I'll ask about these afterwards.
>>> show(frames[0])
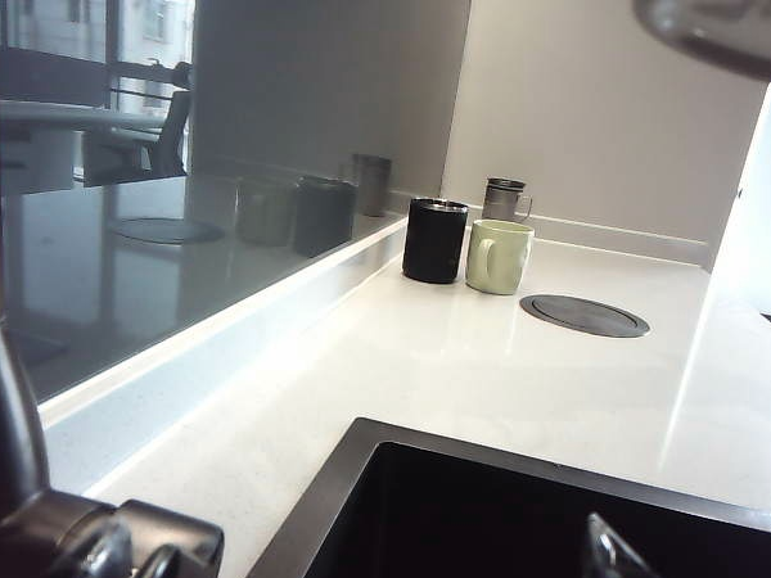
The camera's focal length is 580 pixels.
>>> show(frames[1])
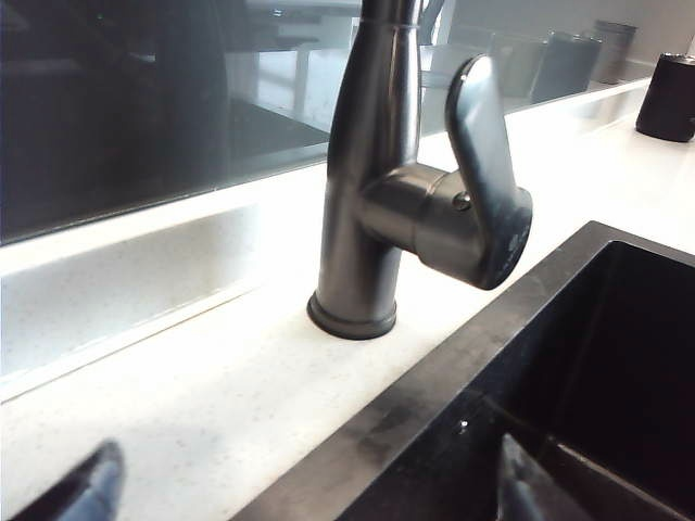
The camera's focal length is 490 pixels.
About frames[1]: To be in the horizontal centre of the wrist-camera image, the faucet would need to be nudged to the left.
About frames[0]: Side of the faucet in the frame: left.
